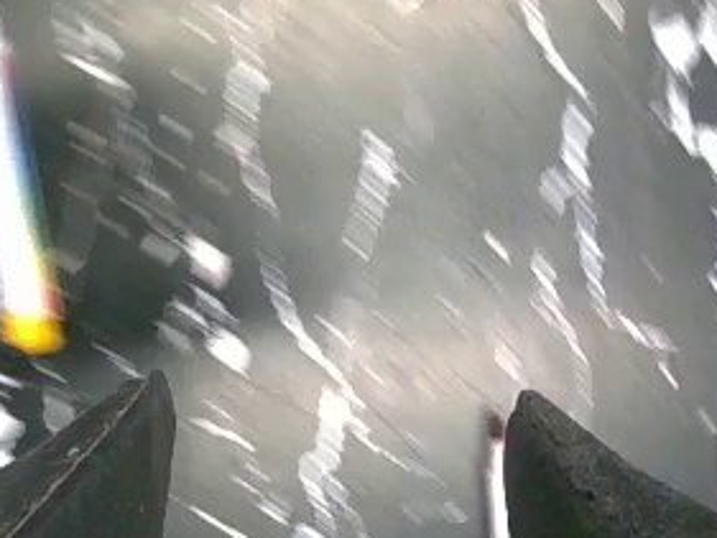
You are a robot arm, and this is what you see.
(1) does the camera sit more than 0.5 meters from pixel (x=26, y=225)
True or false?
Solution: False.
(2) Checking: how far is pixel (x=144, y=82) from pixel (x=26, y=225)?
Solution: 0.040 meters.
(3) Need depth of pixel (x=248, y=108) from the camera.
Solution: 0.225 meters.
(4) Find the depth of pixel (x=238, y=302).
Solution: 0.233 meters.
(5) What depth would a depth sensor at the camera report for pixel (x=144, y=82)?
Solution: 0.220 meters.
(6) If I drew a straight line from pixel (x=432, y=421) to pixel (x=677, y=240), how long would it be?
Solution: 0.077 meters.
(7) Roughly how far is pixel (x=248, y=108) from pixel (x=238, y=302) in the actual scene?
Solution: 0.044 meters.
